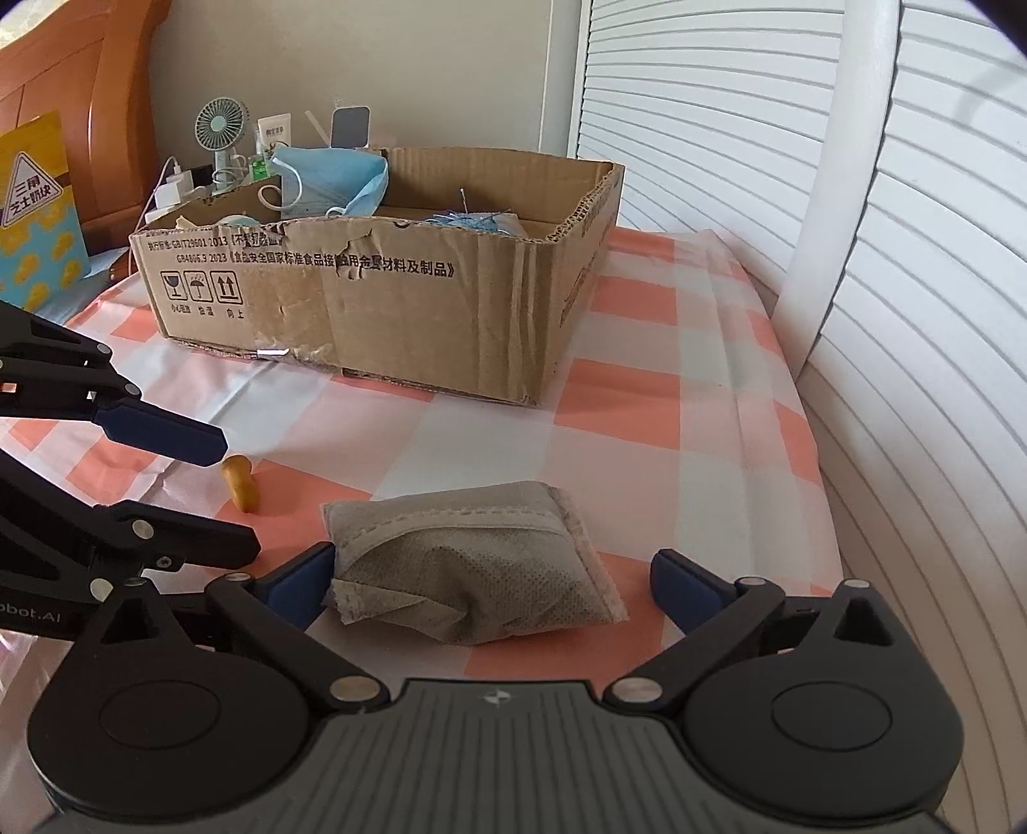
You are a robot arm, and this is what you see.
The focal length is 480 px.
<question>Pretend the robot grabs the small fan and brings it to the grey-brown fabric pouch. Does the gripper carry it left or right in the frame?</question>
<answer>Right.</answer>
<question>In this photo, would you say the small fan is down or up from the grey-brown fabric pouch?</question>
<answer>Up.</answer>
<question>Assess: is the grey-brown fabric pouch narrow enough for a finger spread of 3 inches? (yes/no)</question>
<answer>Yes.</answer>
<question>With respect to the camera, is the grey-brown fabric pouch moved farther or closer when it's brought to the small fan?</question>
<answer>Farther.</answer>
